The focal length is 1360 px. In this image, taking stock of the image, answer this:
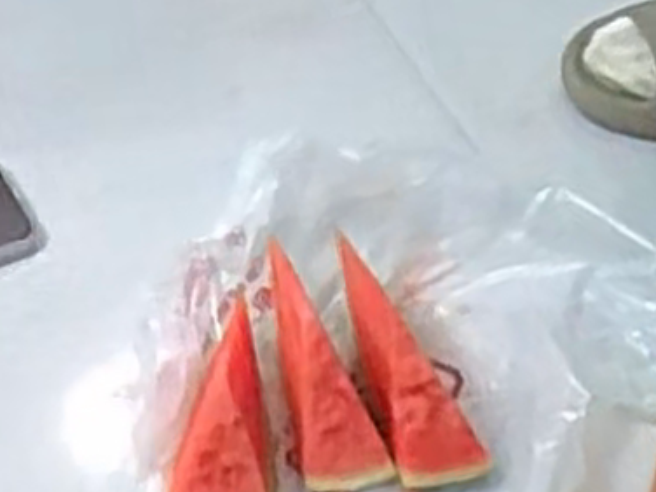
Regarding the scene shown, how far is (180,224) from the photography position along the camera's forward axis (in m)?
0.776

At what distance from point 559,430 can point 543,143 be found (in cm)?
26.9

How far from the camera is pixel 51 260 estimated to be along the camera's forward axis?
0.781 meters

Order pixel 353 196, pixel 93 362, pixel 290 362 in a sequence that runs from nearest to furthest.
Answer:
pixel 290 362
pixel 93 362
pixel 353 196

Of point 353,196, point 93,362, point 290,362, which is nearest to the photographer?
point 290,362

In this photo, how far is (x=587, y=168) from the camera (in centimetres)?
90.8

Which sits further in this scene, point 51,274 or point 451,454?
point 51,274

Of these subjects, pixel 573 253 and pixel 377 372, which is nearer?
pixel 377 372

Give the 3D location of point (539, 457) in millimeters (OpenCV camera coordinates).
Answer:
(107, 107, 702)

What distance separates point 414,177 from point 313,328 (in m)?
0.201

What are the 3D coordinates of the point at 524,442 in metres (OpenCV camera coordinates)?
(0.101, 0.101, 0.711)

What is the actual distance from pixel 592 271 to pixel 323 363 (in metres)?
0.212

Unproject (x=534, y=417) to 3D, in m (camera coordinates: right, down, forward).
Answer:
(0.108, 0.090, 0.723)

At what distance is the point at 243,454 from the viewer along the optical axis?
0.642m

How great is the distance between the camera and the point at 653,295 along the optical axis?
0.775m

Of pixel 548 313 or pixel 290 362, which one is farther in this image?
pixel 548 313

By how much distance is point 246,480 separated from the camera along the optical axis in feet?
2.128

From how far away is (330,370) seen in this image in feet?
2.128

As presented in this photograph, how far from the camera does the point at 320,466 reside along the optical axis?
2.204 ft

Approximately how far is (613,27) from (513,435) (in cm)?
33.0

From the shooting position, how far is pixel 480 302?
786 millimetres

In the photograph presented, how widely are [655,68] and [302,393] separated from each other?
38.2 centimetres

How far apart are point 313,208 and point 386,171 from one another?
0.163 ft
